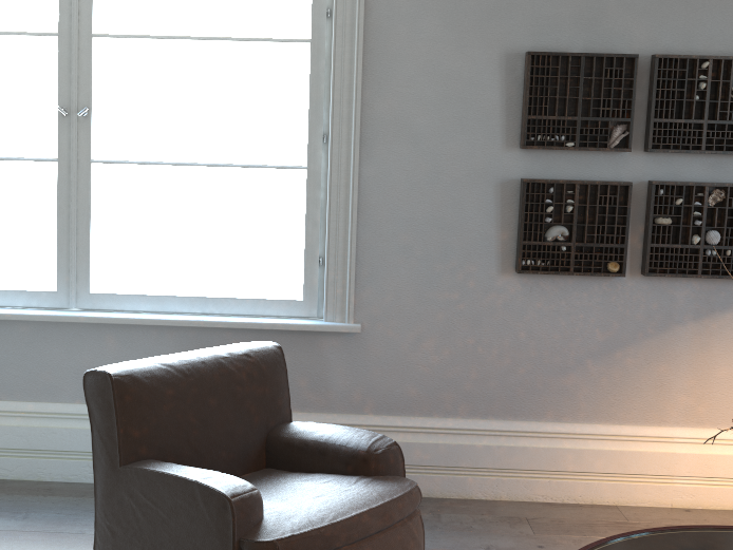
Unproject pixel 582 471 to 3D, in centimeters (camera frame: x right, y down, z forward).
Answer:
(96, 87, 427)

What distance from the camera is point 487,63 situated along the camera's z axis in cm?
408

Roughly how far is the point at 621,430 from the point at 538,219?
1026mm

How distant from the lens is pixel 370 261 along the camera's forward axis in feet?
13.7

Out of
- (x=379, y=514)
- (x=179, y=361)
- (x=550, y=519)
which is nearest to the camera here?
(x=379, y=514)

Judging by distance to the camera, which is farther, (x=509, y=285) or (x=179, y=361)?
(x=509, y=285)

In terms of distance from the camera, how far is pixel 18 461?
13.8ft

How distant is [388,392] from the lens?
4.25 m

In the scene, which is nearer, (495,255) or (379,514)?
(379,514)

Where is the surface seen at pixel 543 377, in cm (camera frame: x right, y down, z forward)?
(79, 46, 426)

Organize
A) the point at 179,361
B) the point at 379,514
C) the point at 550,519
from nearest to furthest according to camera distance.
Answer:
the point at 379,514 → the point at 179,361 → the point at 550,519

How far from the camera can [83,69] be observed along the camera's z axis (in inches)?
160

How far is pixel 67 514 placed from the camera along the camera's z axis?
12.6 feet

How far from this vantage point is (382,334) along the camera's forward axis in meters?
4.22

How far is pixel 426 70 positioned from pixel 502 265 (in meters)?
0.92

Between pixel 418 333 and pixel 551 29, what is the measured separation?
4.75 ft

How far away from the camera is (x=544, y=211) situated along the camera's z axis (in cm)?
410

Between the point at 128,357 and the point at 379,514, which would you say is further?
the point at 128,357

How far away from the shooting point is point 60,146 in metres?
4.11

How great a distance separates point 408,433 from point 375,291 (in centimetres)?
65

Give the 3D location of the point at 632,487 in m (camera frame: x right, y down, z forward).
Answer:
(1.18, 0.94, 4.29)

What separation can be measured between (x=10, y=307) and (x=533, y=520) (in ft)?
8.22

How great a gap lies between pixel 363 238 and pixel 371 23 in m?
0.94
